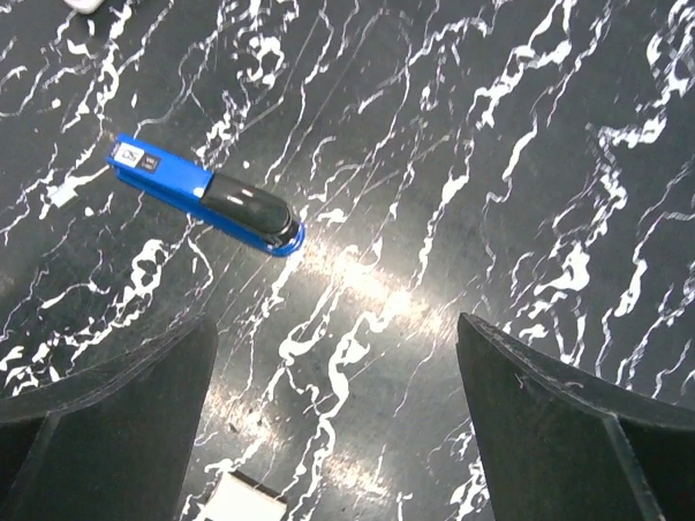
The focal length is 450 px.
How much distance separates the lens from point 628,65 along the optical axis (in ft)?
1.341

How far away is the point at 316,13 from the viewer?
1.248 feet

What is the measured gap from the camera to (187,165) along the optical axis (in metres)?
0.310

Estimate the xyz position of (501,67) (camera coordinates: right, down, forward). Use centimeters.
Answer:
(13.4, -16.8, 39.5)

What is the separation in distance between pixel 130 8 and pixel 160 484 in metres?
0.389

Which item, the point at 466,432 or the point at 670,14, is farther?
the point at 670,14

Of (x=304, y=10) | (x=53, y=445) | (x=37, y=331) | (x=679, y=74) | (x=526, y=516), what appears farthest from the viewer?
(x=679, y=74)

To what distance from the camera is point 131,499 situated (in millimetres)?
89

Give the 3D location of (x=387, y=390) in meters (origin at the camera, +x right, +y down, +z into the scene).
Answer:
(0.032, 0.102, 0.356)

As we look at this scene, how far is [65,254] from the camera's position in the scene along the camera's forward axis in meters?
0.339

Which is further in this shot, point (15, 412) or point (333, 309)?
point (333, 309)

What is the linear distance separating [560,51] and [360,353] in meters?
0.318

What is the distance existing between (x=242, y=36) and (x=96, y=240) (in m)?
0.202

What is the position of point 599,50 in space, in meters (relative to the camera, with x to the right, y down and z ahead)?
(0.226, -0.188, 0.407)

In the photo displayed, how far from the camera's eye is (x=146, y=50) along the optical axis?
1.186 ft

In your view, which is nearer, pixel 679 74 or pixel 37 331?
pixel 37 331

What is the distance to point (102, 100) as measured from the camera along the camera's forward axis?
1.159ft

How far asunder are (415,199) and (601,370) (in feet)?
0.691

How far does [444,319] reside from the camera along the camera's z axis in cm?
36.6

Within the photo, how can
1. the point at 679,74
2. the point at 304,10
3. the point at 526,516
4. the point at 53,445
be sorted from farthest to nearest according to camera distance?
the point at 679,74, the point at 304,10, the point at 526,516, the point at 53,445

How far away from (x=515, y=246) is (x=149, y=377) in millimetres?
339

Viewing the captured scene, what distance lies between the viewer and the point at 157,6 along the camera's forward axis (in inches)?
14.40

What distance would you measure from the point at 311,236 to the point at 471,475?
0.750ft
